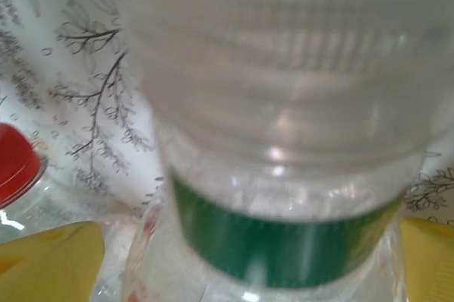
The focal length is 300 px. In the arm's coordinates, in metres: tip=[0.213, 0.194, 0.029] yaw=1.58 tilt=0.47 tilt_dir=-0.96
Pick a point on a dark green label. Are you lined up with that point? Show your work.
Dark green label: at (291, 256)
Spot straight below the gripper: (250, 223)
Gap right in the picture ≈ 0.015 m
Gap up in the picture ≈ -0.011 m
Picture right, in the arm's axes = (cos(yaw), sin(yaw)) = (cos(1.58), sin(1.58)) = (-0.009, 1.000)
Picture up, in the arm's axes = (-sin(yaw), cos(yaw)) = (-1.000, -0.009)
Move = gap right × picture right + gap up × picture up = 0.015 × (-0.009, 1.000) + (-0.011) × (-1.000, -0.009) = (0.011, 0.015) m
Goal = tip + move = (0.213, 0.194) + (0.011, 0.015) = (0.224, 0.209) m
Length of the move = √(0.011² + 0.015²) = 0.019 m
Lined up (within 0.02 m)? 0.019 < 0.02, so yes
